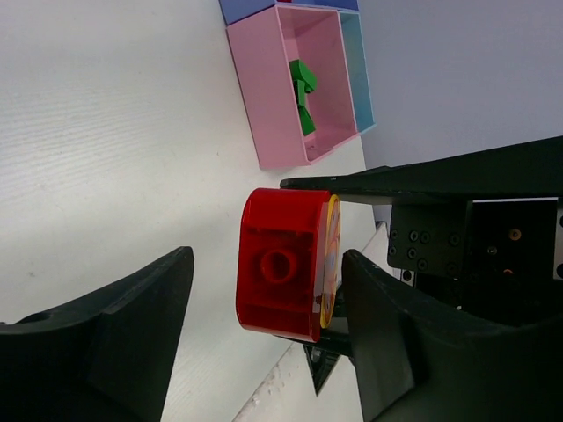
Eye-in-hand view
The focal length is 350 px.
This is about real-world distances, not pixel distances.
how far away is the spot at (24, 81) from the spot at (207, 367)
~298 millimeters.
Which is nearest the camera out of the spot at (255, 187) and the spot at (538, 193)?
The spot at (538, 193).
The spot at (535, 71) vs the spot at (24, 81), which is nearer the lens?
The spot at (24, 81).
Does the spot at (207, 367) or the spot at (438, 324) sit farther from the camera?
The spot at (207, 367).
